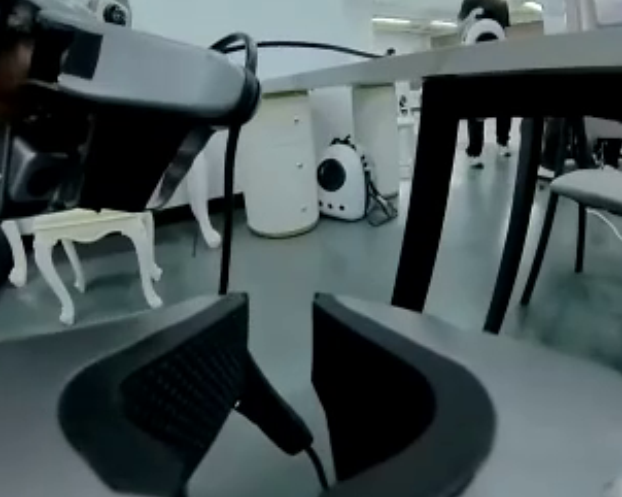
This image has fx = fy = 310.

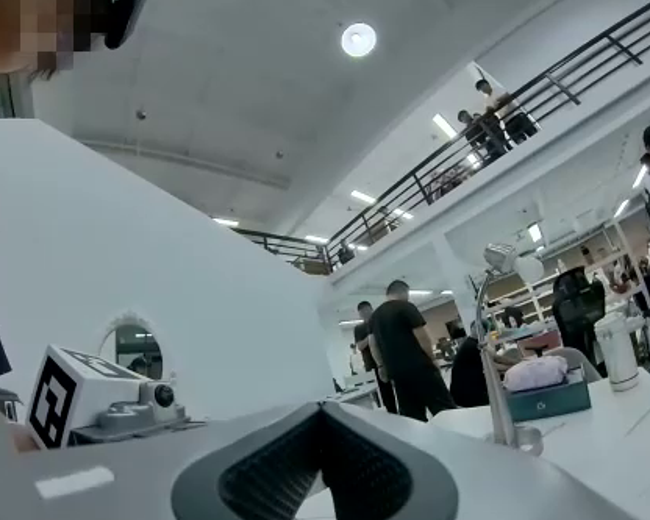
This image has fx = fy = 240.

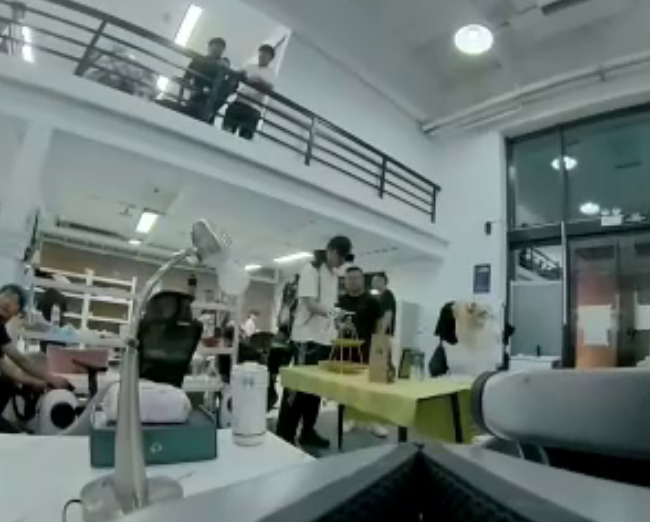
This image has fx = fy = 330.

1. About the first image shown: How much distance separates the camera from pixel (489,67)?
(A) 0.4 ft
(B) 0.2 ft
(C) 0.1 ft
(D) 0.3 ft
(A)
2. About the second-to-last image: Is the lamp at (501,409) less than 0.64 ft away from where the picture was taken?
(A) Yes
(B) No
(B)
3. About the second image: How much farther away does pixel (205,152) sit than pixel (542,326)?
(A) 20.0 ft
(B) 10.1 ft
(B)
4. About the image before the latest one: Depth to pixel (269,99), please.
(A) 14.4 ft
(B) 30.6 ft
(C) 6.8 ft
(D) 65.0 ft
(A)
